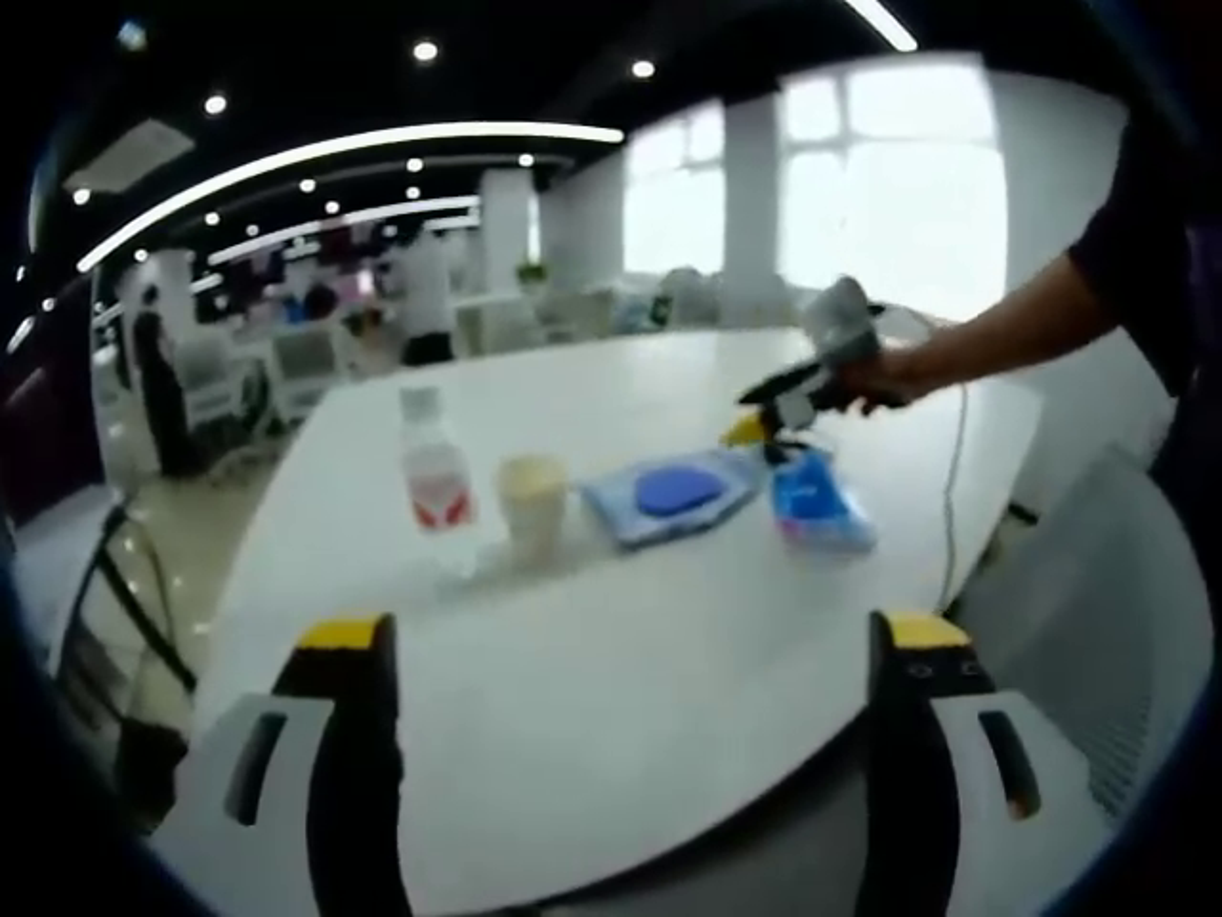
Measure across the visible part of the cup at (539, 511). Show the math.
Real span: about 5.3 cm
Endpoints: (503, 511), (564, 511)
Span in the image = 564 - 503 = 61 px
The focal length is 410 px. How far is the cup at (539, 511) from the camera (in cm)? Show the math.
Depth = focal length * real span / span in the image = 410 * 5.3 / 61 = 35.6 cm
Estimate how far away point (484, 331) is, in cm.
306.0
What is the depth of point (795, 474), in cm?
44.9
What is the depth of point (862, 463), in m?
0.530
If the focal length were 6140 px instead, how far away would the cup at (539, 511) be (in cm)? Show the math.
Depth = focal length * real span / span in the image = 6140 * 5.3 / 61 = 533.5 cm
